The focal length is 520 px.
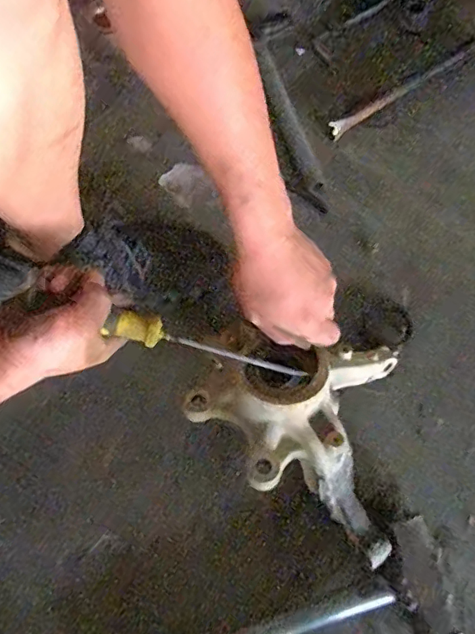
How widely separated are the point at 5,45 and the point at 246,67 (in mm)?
182

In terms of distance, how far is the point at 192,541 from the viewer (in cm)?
53.1

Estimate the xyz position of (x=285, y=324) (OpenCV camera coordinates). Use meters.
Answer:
(0.041, 0.007, 0.451)

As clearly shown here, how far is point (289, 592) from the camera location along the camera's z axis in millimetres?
499

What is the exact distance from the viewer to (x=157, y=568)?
1.692 ft

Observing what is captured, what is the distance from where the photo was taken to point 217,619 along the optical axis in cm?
49.0

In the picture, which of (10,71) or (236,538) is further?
(236,538)

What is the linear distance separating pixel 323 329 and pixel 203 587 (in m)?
0.28

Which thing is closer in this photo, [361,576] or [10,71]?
[10,71]

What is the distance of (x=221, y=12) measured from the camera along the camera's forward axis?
0.35 m

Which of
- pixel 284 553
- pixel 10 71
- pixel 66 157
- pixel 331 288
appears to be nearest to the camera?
pixel 10 71

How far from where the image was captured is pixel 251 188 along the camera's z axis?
0.41m

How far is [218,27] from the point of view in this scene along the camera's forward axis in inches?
14.01

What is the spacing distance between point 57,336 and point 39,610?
0.27 meters

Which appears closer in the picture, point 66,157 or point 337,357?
point 66,157

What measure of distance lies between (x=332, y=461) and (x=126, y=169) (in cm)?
45.9

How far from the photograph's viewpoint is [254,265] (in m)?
0.44

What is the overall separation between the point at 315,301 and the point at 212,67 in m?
0.20

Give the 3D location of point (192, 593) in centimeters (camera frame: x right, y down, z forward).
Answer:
(-4.4, 27.1, 50.4)

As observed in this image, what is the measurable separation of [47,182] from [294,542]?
0.40 meters

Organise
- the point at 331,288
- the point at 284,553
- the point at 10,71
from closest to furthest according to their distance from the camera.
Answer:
the point at 10,71 → the point at 331,288 → the point at 284,553

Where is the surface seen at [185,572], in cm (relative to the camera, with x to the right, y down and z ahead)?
(-5.2, 25.7, 51.5)

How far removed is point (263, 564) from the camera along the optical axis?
20.31 inches
